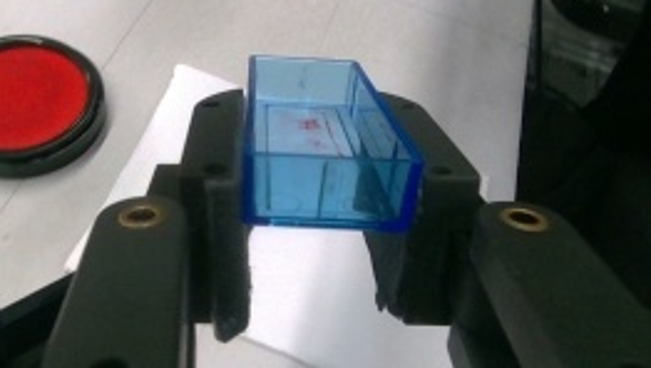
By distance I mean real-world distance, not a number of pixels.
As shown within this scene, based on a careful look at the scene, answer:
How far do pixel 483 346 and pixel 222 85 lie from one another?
197 mm

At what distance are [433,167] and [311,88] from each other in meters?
0.048

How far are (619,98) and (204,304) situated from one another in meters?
0.449

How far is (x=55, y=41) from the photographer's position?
0.750 feet

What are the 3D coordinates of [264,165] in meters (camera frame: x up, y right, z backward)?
(0.003, -0.010, -0.083)

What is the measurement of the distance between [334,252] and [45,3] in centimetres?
19.0

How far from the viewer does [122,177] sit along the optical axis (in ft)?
0.707

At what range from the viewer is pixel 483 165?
10.34 inches

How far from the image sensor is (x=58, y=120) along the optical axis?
209 mm

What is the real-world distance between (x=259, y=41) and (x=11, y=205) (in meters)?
0.142

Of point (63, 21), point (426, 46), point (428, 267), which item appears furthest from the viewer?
point (426, 46)

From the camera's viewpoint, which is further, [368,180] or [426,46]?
[426,46]

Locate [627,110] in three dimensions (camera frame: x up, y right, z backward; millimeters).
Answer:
(56, 228, -438)

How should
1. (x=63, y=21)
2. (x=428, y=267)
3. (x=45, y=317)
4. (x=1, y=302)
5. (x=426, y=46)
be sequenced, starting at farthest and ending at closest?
1. (x=426, y=46)
2. (x=63, y=21)
3. (x=1, y=302)
4. (x=428, y=267)
5. (x=45, y=317)

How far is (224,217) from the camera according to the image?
0.082 m

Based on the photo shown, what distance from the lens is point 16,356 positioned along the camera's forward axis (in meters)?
0.064

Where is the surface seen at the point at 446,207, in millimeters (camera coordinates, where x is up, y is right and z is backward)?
(-4, 19, -87)

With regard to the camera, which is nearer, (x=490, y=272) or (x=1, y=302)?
(x=490, y=272)

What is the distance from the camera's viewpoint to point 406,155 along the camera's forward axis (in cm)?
8.6

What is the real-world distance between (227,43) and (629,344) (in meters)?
0.240

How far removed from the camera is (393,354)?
20.4cm

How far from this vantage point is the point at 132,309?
58mm
